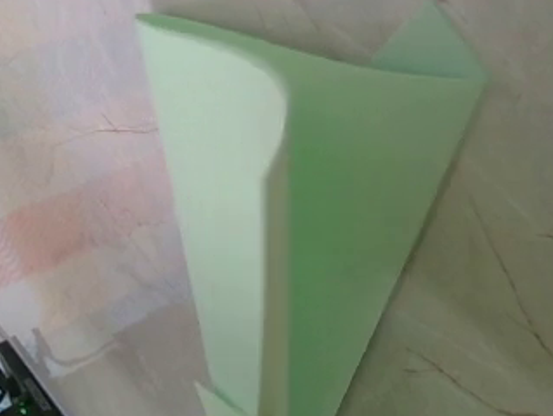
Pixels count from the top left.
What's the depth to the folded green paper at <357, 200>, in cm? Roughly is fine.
Around 11 cm.

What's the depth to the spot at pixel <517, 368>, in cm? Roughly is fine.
Around 10 cm.

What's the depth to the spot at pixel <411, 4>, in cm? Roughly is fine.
Around 9 cm.

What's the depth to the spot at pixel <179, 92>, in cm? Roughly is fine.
Around 14 cm.

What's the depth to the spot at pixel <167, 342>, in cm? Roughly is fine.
Around 22 cm.

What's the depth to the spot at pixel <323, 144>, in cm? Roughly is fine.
Around 10 cm.

